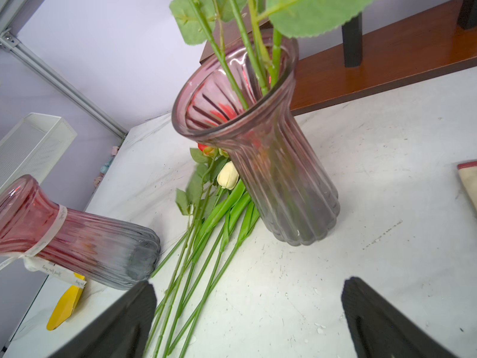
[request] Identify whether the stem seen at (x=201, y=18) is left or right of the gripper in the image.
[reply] Left for the stem seen at (x=201, y=18).
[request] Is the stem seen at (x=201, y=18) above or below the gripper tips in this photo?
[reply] In the photo, the stem seen at (x=201, y=18) is above the gripper tips.
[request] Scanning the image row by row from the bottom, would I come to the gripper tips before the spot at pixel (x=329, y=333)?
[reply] No.
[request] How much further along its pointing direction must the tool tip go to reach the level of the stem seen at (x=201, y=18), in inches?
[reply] 5.0 in or so.
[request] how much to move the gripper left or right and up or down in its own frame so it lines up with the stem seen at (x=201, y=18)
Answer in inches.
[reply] Go 1.5 in to the left and 4.7 in up.
